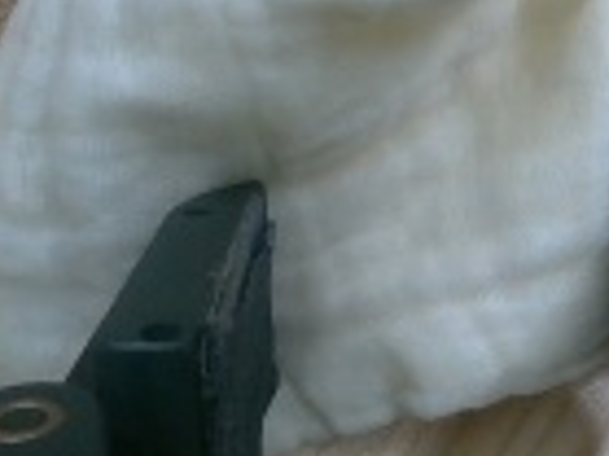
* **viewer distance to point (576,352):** 9.3 cm
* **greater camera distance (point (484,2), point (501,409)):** point (501,409)
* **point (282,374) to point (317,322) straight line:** 0.7 cm
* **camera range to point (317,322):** 9.6 cm
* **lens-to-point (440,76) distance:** 9.2 cm
